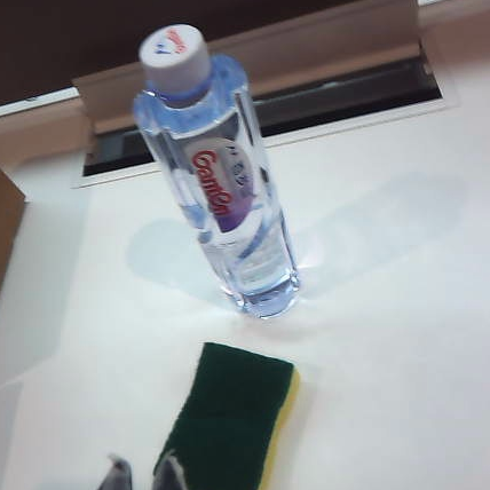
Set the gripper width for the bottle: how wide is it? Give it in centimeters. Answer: about 6 centimetres
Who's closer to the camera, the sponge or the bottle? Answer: the bottle
